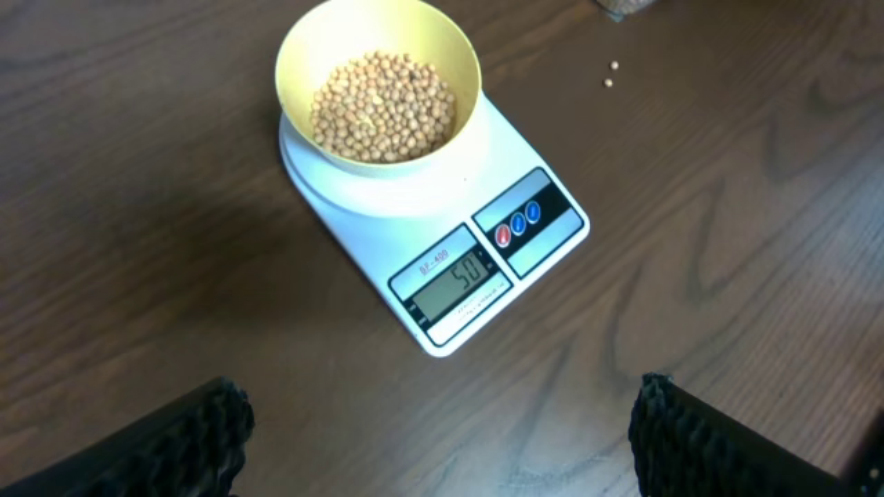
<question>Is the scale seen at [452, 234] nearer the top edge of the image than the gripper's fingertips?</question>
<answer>yes</answer>
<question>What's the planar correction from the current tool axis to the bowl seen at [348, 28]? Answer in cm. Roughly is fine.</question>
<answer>6 left / 7 up</answer>
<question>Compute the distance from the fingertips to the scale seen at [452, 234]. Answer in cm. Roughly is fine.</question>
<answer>21</answer>
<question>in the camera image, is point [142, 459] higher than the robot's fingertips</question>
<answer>no</answer>
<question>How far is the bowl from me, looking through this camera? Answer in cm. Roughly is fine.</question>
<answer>28</answer>
